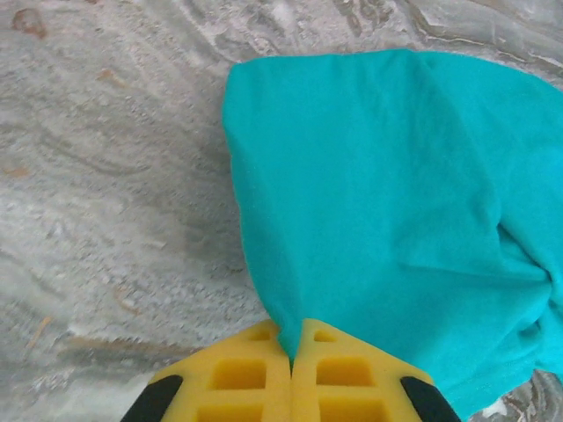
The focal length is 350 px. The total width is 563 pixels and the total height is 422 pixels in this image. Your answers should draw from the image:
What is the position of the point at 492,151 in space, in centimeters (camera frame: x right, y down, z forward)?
(15.2, -4.4, 25.1)

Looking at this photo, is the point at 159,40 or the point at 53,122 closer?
the point at 53,122

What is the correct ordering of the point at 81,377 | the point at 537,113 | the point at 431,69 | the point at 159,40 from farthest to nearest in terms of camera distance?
the point at 537,113, the point at 431,69, the point at 159,40, the point at 81,377

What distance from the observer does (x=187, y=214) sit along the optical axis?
0.570 feet

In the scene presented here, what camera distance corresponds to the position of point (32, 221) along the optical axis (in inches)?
5.82

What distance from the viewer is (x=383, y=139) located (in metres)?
0.225

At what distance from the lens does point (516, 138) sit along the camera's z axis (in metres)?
0.264

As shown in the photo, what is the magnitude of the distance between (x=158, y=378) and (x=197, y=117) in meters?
0.151

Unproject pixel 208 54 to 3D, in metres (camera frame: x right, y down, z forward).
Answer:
(-0.045, -0.090, 0.197)

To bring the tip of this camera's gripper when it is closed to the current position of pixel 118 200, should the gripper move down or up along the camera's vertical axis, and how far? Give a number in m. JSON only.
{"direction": "up", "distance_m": 0.040}

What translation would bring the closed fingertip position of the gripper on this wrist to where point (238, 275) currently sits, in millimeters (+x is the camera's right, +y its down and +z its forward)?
(-25, -2, 84)

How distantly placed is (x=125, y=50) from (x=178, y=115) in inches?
1.70

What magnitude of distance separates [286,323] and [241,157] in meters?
0.114

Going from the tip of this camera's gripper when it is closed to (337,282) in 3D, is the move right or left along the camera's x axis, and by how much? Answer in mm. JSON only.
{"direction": "right", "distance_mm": 28}

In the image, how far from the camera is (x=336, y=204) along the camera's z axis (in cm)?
20.5

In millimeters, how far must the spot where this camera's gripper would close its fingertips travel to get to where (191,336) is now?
87

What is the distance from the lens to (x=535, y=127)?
27.7cm

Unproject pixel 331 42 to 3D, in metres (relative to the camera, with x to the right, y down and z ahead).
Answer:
(0.031, -0.116, 0.235)

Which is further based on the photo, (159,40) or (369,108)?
(369,108)

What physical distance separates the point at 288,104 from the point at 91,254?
134 millimetres

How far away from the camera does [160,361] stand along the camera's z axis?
155 millimetres

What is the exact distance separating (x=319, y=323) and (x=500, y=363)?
196 millimetres

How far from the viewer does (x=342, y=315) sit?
0.191 meters

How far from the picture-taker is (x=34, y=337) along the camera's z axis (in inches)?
5.50

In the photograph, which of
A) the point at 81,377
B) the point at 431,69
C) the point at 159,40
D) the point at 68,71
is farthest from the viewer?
the point at 431,69

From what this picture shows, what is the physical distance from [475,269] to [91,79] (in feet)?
0.817

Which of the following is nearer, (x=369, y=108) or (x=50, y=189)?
(x=50, y=189)
